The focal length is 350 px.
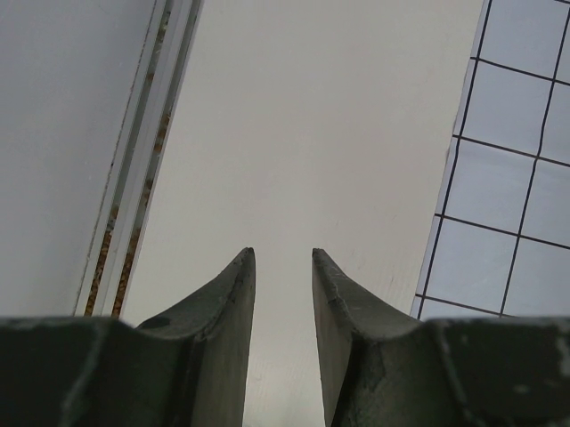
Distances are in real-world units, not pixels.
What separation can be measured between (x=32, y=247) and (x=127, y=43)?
23.4cm

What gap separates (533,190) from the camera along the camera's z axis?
1.144 feet

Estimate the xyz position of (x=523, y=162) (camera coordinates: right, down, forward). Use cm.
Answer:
(24.0, -5.3, 34.9)

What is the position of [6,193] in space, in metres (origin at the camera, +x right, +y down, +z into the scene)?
(-0.270, -0.020, 0.330)

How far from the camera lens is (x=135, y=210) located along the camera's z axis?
1.175ft

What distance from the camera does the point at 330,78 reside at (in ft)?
1.128

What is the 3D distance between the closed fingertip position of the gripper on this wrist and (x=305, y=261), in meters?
0.195

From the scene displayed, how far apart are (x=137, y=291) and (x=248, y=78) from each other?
23.5cm

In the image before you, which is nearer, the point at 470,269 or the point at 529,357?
the point at 529,357

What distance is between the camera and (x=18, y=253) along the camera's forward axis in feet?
1.110

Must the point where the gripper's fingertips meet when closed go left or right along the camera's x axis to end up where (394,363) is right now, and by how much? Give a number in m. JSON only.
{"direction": "right", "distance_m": 0.016}

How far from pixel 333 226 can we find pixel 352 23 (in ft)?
0.671

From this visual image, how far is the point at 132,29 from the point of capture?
368 mm

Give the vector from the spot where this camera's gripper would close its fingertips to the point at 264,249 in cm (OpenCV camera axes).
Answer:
(-2.0, 1.6, 19.0)

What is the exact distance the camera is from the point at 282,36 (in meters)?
0.343

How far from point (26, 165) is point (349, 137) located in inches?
12.51

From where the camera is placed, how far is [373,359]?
4.9 cm

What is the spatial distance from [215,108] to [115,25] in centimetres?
14.3

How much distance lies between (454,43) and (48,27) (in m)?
0.401

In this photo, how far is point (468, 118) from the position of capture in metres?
0.348

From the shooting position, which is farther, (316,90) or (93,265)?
(93,265)

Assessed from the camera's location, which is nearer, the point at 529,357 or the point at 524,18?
the point at 529,357

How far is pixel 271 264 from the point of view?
0.340 metres

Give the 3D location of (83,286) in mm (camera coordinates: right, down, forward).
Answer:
(-225, 79, 378)

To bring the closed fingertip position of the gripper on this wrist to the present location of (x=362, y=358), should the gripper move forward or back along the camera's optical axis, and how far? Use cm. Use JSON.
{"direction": "back", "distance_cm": 9.8}

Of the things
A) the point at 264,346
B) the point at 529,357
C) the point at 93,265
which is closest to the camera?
the point at 529,357

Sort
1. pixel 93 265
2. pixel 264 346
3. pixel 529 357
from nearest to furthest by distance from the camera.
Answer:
pixel 529 357
pixel 264 346
pixel 93 265
